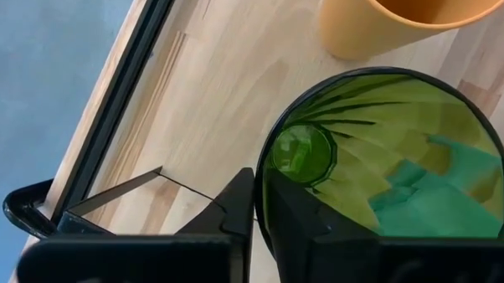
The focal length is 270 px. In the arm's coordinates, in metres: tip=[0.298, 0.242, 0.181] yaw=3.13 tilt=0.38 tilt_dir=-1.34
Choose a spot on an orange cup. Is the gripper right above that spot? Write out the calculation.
Orange cup: at (379, 15)
Where the gripper would land: (264, 155)
Offset right in the image ≈ 0.058 m
Offset up in the image ≈ 0.080 m
Image right, in the arm's axes = (cos(yaw), sin(yaw)) = (cos(3.13), sin(3.13)) = (-1.000, 0.012)
Image up, in the arm's axes = (-sin(yaw), cos(yaw)) = (-0.012, -1.000)
Move = offset right × image right + offset up × image up = 0.058 × (-1.000, 0.012) + 0.080 × (-0.012, -1.000) = (-0.059, -0.079) m
Goal = tip + move = (0.298, 0.242) + (-0.059, -0.079) = (0.239, 0.163) m
Length of the move = √((-0.059)² + (-0.079)²) = 0.099 m
Lined up (within 0.02 m)? 0.099 ≥ 0.02, so no
